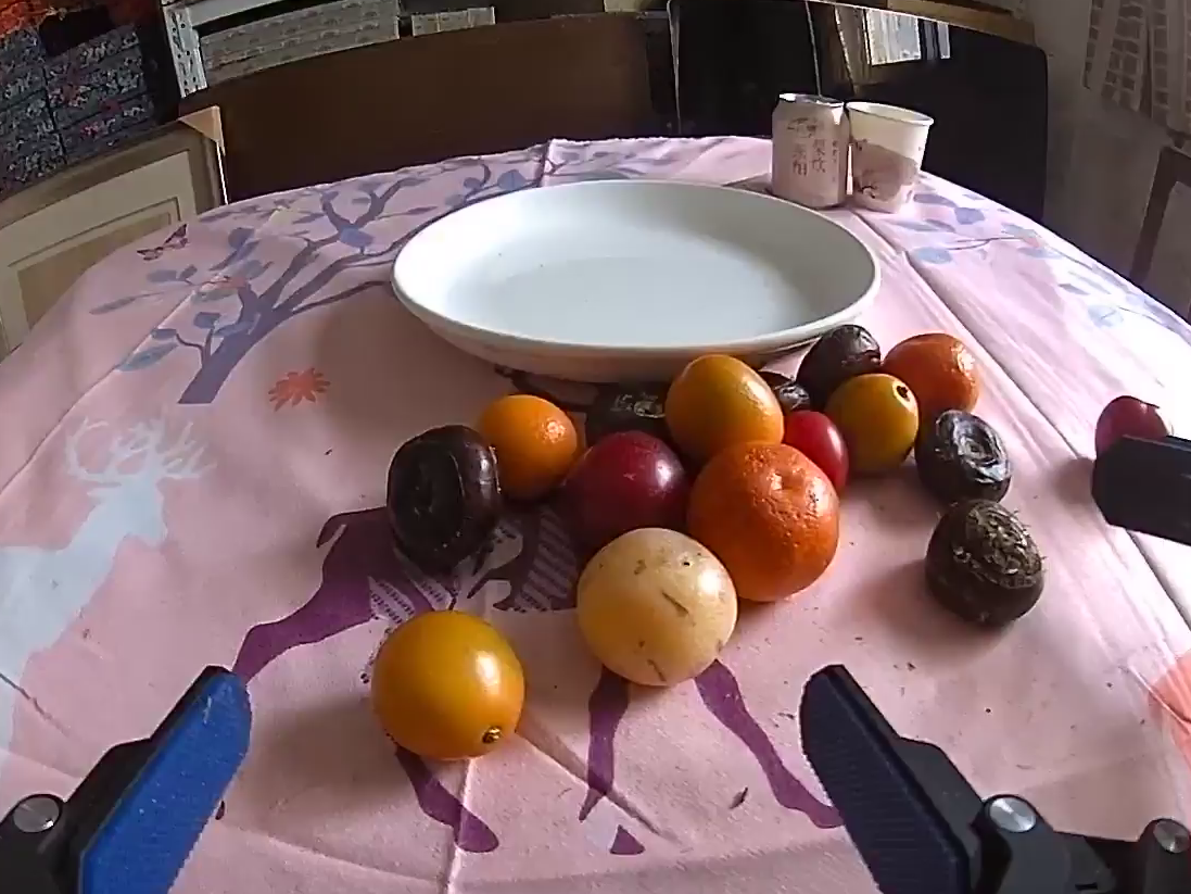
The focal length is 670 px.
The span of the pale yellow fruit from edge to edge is 4 cm.
